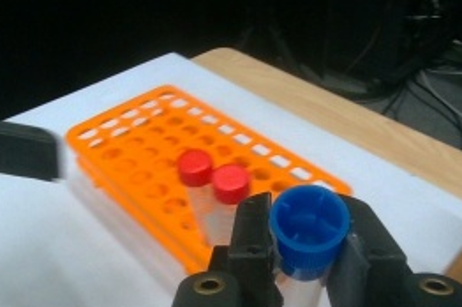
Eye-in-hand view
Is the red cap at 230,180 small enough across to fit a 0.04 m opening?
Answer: yep
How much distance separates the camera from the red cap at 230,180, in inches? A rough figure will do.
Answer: Roughly 8 in from the viewpoint.
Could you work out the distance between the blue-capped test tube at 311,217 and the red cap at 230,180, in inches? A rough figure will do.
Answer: About 4 in, straight-line.
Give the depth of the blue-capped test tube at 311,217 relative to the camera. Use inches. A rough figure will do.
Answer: Around 4 in.
